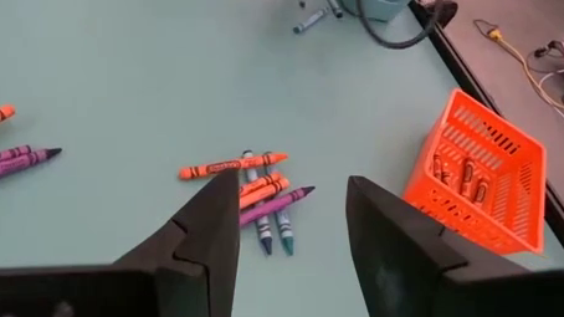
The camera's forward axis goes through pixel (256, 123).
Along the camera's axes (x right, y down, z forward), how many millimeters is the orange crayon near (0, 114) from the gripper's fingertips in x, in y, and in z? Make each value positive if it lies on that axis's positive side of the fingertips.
(-192, -25, 170)
